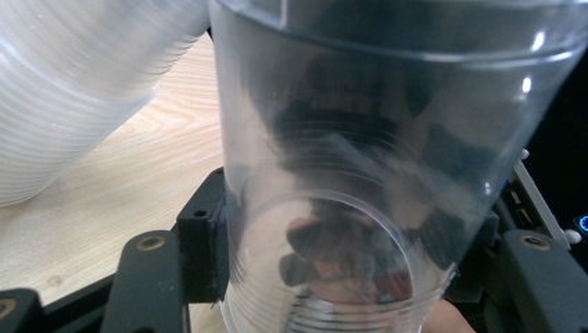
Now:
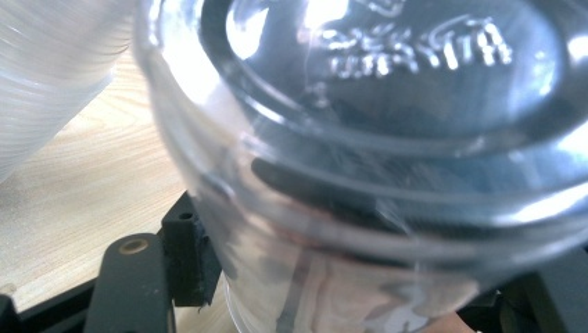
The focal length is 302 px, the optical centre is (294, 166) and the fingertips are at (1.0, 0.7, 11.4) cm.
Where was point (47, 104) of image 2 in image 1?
[97, 117]
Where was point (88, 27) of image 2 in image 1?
[142, 51]
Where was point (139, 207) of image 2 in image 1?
[164, 208]
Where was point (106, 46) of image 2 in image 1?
[154, 67]
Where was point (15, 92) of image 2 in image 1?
[74, 105]
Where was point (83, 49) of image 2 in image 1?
[135, 69]
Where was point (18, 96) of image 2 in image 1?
[75, 109]
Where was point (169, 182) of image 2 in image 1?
[191, 185]
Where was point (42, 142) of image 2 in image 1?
[86, 150]
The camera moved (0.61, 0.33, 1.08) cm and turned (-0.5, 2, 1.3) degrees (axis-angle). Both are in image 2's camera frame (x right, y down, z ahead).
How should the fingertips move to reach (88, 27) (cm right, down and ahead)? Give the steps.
Same point in image 1: (142, 51)
Lens distortion: small
Corrected for the turn = (142, 51) rotated by (0.5, -2, -1.3) degrees = (125, 49)
Shift in x = 125 − 88 = 37 px
Pixels from centre = 125 − 294 = -169 px
Depth = (focal length × move right − pixels from centre × move ahead) / shift = (302 × 0.61 − (-169) × 1.08) / 37 = (184.22 − (-182.52)) / 37 = 366.74 / 37 = 9.9 cm
Right of the camera = (x − centre x) × depth / focal length = (88 − 294) × 9.9 / 302 = -6.8 cm
Down from the camera = (y − centre y) × depth / focal length = (27 − 166) × 9.9 / 302 = -4.6 cm
Offset = (right, down, depth) − fingertips = (-6.8, -4.6, 9.9) − (1.0, 0.7, 11.4) = (-7.8, -5.3, -1.5) cm
Between the fingers? no
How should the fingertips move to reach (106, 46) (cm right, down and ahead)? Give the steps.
Same point in image 1: (154, 67)
Lens distortion: small
Corrected for the turn = (154, 67) rotated by (0.5, -2, -1.3) degrees = (138, 66)
Shift in x = 138 − 106 = 32 px
Pixels from centre = 138 − 294 = -156 px
Depth = (focal length × move right − pixels from centre × move ahead) / shift = (302 × 0.61 − (-156) × 1.08) / 32 = (184.22 − (-168.48)) / 32 = 352.7 / 32 = 11.0 cm
Right of the camera = (x − centre x) × depth / focal length = (106 − 294) × 11.0 / 302 = -6.8 cm
Down from the camera = (y − centre y) × depth / focal length = (46 − 166) × 11.0 / 302 = -4.4 cm
Offset = (right, down, depth) − fingertips = (-6.8, -4.4, 11.0) − (1.0, 0.7, 11.4) = (-7.8, -5.1, -0.4) cm
Between the fingers? no
